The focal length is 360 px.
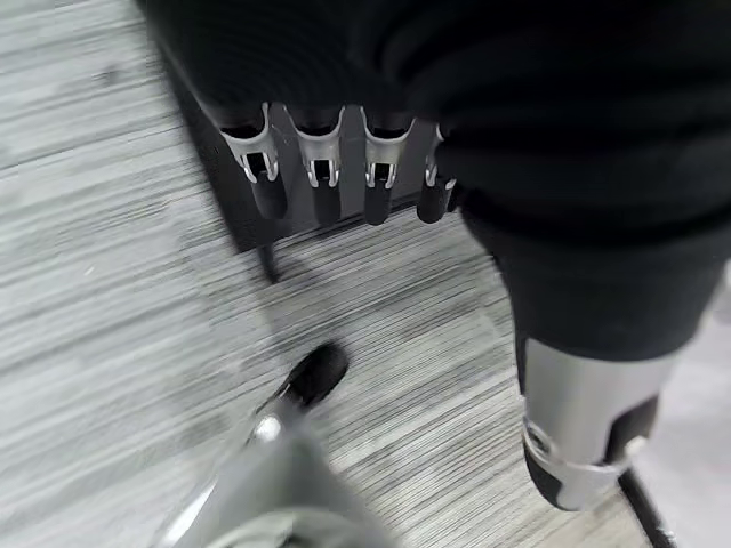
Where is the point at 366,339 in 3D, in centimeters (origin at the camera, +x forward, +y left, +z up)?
(64.0, 0.8, -8.3)

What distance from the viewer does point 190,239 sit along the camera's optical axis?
24.36 inches

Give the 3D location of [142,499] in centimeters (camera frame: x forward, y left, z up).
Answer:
(51.3, 32.5, -29.5)

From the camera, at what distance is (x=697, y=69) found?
4.2 centimetres

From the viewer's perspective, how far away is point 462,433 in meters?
0.637

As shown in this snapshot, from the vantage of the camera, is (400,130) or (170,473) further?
(170,473)

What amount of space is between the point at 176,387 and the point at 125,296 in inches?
6.67

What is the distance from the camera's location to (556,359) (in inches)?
3.25

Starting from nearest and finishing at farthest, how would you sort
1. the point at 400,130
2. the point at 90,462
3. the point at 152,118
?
the point at 400,130, the point at 90,462, the point at 152,118

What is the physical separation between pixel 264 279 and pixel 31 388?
363mm

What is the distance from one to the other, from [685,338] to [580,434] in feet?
0.110

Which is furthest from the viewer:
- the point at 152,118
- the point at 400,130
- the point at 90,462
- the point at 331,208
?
the point at 152,118

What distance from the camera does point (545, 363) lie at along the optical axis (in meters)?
0.086

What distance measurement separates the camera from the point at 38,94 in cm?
63.2

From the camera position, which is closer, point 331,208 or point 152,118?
point 331,208

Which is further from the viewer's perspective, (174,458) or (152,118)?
(152,118)

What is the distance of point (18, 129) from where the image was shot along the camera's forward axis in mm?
611

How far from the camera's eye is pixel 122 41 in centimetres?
68.8

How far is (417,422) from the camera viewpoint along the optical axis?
0.623m

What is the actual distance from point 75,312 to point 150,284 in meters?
0.109

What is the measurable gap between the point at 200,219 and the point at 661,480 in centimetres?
88.7

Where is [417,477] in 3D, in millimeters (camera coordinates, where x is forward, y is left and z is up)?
(602, -79, -310)

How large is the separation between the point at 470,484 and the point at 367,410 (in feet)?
0.724
